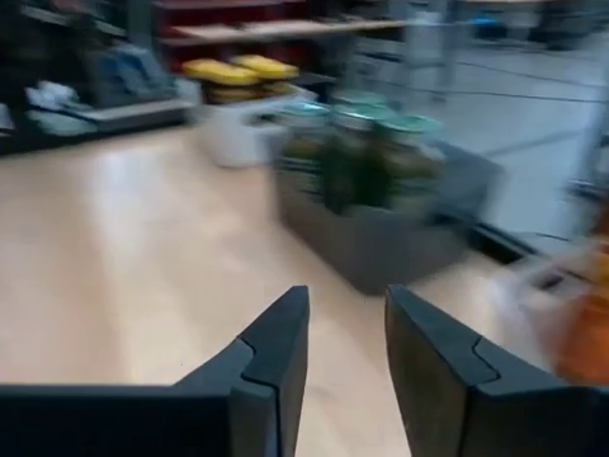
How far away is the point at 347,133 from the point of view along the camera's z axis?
14.23 inches

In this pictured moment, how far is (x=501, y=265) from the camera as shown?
0.346 m

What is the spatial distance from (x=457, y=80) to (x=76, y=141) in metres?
4.646

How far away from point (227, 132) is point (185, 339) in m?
0.307

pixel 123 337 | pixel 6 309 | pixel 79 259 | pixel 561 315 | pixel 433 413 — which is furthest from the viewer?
pixel 79 259

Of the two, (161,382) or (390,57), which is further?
(390,57)

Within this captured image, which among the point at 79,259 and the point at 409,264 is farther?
the point at 79,259

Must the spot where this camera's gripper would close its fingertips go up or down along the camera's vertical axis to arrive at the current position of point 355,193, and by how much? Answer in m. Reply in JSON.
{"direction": "up", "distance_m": 0.051}

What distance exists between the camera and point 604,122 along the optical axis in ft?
7.812

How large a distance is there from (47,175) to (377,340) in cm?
49.9

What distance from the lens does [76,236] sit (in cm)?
40.9

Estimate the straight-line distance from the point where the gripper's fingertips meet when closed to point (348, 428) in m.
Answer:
0.147

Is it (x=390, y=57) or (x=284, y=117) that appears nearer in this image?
(x=284, y=117)

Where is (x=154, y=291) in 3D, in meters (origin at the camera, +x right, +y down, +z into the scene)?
(-0.122, 0.051, 0.331)

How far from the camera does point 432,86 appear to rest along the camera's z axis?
437.1 centimetres

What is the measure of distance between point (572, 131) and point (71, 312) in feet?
12.674

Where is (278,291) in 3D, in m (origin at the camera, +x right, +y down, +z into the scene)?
(-0.021, 0.050, 0.329)

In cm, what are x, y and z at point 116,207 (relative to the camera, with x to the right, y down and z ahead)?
(-21.2, -2.4, 46.1)

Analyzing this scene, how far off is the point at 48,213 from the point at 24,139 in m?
0.230

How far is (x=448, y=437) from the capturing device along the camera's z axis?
0.224 ft

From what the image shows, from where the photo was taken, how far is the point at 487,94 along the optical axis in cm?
435.6

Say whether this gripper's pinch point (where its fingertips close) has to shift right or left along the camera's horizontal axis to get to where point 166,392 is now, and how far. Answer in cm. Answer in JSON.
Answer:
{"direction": "left", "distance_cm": 2.3}

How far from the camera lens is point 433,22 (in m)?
4.177

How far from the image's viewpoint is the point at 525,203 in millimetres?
2246

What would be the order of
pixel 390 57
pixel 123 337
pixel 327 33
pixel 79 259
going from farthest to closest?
1. pixel 390 57
2. pixel 327 33
3. pixel 79 259
4. pixel 123 337

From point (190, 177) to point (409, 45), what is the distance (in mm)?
3853

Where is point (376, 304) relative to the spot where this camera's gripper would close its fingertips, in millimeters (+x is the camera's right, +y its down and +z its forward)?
(44, 38, 203)
